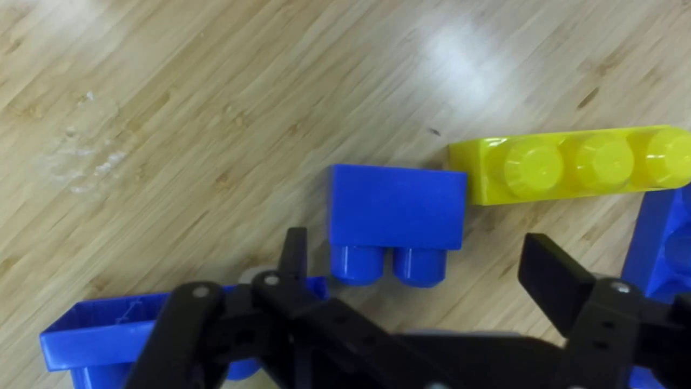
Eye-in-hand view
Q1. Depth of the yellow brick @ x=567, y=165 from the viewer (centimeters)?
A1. 17.1

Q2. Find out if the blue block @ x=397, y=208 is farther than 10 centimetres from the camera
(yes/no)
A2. yes

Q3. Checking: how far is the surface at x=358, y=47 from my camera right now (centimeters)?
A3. 20.8

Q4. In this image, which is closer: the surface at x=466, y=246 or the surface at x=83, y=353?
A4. surface at x=83, y=353

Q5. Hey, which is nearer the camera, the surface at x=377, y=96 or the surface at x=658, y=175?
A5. surface at x=658, y=175

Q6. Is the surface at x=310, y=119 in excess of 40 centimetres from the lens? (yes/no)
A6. no

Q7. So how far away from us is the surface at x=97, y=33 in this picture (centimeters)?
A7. 19.2

